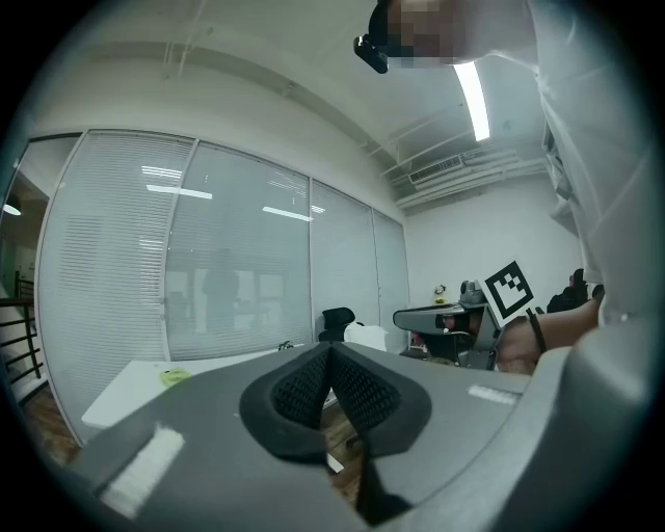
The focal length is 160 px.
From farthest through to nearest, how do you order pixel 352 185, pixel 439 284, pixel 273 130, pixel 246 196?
1. pixel 439 284
2. pixel 352 185
3. pixel 273 130
4. pixel 246 196

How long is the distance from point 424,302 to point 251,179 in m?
3.019

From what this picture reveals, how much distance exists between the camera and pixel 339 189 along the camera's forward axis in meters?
1.705

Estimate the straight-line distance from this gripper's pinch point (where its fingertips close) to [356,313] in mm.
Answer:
1651

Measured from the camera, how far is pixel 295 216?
1303 millimetres

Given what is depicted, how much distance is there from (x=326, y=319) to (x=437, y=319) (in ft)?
3.965

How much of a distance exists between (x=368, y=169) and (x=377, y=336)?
235.6cm

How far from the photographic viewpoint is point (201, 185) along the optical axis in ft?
2.650

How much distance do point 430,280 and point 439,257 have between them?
43.2 cm

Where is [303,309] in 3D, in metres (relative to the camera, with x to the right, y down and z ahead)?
(-0.234, 0.363, 1.249)

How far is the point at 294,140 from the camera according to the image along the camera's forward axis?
136.2 cm

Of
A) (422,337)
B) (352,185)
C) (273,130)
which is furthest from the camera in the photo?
(352,185)

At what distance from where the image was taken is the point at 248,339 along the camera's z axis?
0.929m

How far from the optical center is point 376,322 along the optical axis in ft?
6.228

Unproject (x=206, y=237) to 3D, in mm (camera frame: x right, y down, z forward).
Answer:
(-796, -174, 828)

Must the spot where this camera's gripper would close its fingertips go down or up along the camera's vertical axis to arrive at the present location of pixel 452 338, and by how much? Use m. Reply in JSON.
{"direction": "down", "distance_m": 0.037}

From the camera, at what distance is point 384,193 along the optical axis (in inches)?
98.56

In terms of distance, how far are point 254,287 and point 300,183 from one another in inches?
40.52

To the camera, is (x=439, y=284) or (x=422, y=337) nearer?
(x=422, y=337)

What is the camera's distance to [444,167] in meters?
1.990

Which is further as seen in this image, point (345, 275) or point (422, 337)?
point (345, 275)

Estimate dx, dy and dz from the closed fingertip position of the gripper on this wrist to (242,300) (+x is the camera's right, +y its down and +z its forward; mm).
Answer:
(-603, 185, 835)

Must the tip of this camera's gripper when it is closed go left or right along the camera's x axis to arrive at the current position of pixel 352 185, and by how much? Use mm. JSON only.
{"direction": "right", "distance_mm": 255}

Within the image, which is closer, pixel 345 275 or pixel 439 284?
pixel 345 275

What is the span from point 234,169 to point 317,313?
4.412ft

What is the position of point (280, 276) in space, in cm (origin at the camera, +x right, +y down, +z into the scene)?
(-39.7, 9.1, 115.1)

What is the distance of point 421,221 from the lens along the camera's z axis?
107.33 inches
